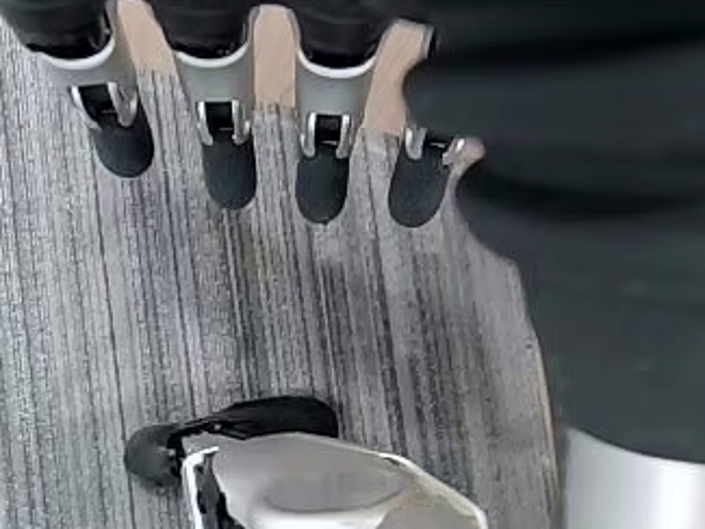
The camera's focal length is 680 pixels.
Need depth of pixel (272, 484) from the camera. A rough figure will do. 315 mm
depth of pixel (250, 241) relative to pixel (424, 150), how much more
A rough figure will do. 449 mm
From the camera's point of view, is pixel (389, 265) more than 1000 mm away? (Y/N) N
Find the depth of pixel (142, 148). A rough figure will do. 184 mm
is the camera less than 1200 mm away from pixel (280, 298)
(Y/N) Y
